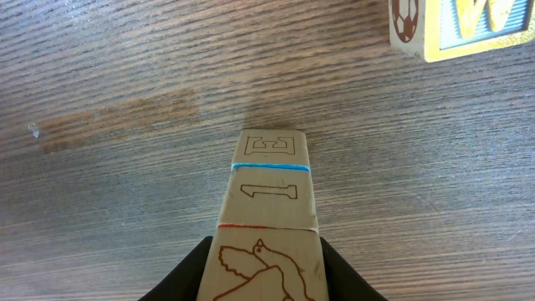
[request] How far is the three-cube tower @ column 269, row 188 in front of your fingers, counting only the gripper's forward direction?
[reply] Around 8 millimetres.
